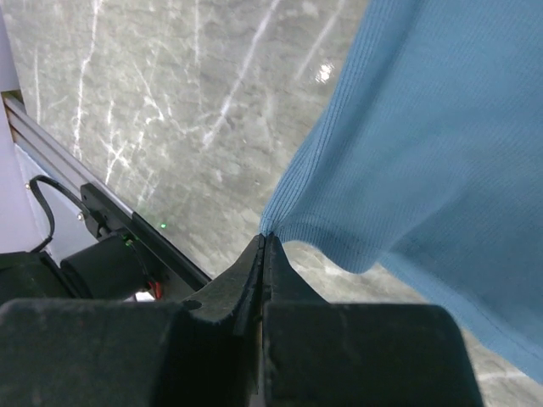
Question: Judging from the image, how far is pixel [271, 292] from pixel [72, 47]?
(A) 2051 millimetres
(B) 1088 millimetres
(C) 578 millimetres
(D) 306 millimetres
Answer: D

Question: So is pixel [327, 144] further from the camera than 80 millimetres, would you say?
(A) Yes
(B) No
Answer: A

Question: need distance pixel [403, 20] to pixel [327, 144]
(A) 125 millimetres
(B) 84 millimetres
(C) 56 millimetres
Answer: C

Question: Can you measure pixel [517, 220] to pixel [377, 115]?
(A) 221 millimetres
(B) 38 millimetres
(C) 124 millimetres
(D) 69 millimetres
Answer: D

